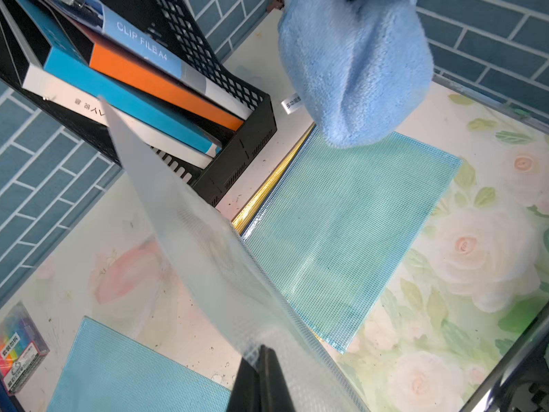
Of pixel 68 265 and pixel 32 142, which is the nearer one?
pixel 32 142

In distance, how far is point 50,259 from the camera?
0.481 meters

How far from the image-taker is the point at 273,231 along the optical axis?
41.0cm

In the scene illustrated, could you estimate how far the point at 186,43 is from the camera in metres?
0.440

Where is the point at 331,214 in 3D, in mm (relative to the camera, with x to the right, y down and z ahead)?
(97, 15, 404)

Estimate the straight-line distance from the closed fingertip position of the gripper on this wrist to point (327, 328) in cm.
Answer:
30.2

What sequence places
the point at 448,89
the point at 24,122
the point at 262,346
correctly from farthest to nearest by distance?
the point at 448,89, the point at 24,122, the point at 262,346

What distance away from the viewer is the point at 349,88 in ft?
0.589

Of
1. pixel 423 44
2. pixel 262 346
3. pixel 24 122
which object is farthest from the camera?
pixel 24 122

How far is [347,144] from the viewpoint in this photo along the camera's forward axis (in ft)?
0.643

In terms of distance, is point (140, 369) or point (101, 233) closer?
point (140, 369)

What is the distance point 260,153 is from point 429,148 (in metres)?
0.295

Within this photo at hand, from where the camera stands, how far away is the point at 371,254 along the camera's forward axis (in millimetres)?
377

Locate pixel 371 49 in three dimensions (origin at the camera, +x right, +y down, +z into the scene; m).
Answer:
(0.065, -0.099, 0.169)

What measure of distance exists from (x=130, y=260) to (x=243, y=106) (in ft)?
1.168

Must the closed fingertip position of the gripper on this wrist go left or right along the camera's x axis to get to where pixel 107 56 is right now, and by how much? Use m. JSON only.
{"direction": "left", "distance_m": 0.152}

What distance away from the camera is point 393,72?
173 millimetres

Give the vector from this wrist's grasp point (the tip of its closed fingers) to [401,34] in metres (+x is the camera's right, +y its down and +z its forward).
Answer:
(0.090, -0.161, 0.074)

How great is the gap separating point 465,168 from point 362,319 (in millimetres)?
282

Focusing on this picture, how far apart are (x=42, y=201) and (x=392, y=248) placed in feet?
2.227

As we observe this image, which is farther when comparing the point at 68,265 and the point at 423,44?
the point at 68,265

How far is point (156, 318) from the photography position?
40.0 centimetres

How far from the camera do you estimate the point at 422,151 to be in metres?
0.416

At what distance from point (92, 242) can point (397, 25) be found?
0.602m

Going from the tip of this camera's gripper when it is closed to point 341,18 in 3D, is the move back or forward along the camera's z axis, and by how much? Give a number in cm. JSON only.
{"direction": "forward", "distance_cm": 7.7}

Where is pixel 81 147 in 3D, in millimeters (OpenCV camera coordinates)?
(-400, -113, 454)

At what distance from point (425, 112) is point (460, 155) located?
0.300 ft
